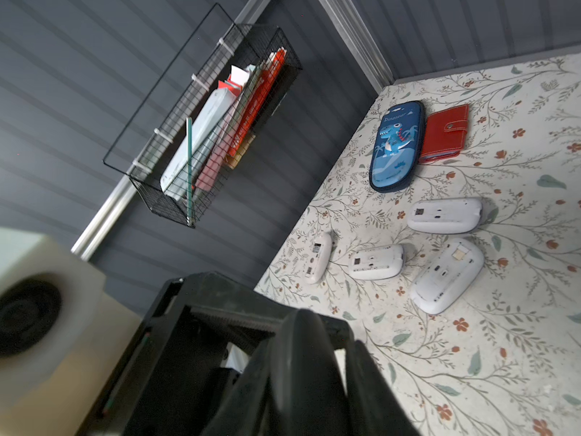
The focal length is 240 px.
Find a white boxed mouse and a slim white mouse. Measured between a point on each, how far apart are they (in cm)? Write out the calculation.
White boxed mouse: pixel (449, 274), depth ~ 33.5 cm
Slim white mouse: pixel (374, 264), depth ~ 42.3 cm
Gap across the image ~ 8.2 cm
Depth gap = 42.3 - 33.5 = 8.8 cm
Total distance = sqrt(gap across the image**2 + depth gap**2) = sqrt(8.2**2 + 8.8**2) = 12.0 cm
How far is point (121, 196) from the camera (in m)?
0.506
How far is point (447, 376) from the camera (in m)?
0.304
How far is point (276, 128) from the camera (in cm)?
63.9
